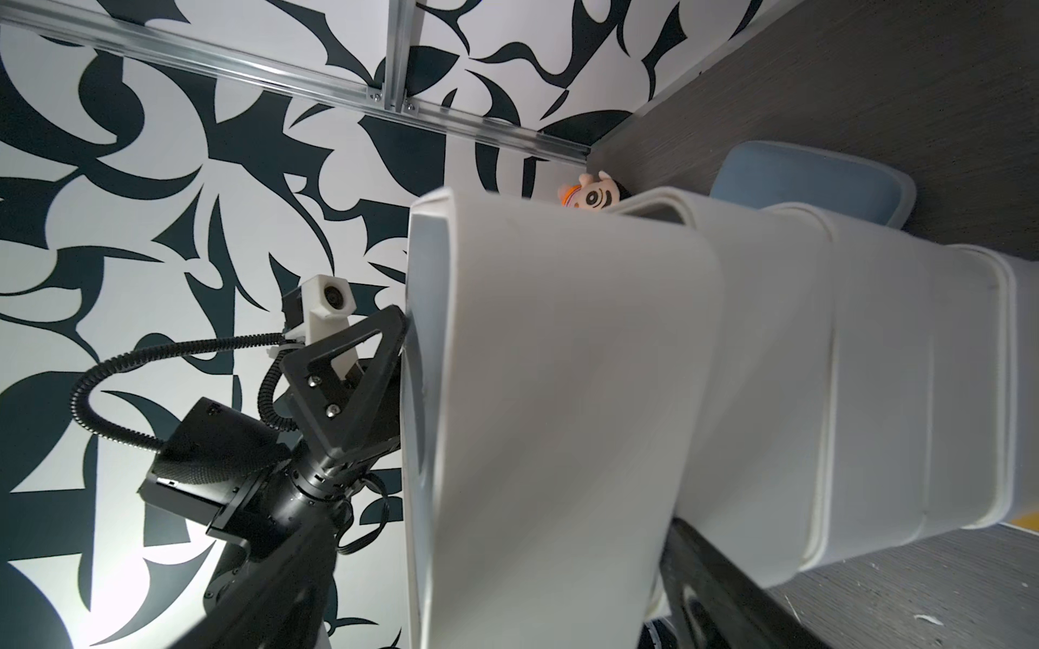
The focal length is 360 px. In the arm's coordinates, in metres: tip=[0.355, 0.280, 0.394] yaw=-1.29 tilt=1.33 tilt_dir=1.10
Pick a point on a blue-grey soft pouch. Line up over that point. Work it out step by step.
Blue-grey soft pouch: at (809, 174)
Where the gripper would land: right of the picture
Gap right in the picture ≈ -0.084 m
Gap up in the picture ≈ 0.239 m
Picture right, in the arm's axes = (cos(yaw), sin(yaw)) = (cos(-1.29), sin(-1.29)) = (0.277, -0.961)
Picture up, in the arm's axes = (-sin(yaw), cos(yaw)) = (0.961, 0.277)
Move = gap right * picture right + gap up * picture up = -0.084 * (0.277, -0.961) + 0.239 * (0.961, 0.277) = (0.206, 0.147) m
New position = tip + move = (0.355, 0.280) + (0.206, 0.147) = (0.561, 0.427) m
Length of the move = sqrt(0.206^2 + 0.147^2) = 0.253 m
Lined up already (within 0.02 m)? 0.253 >= 0.02, so no
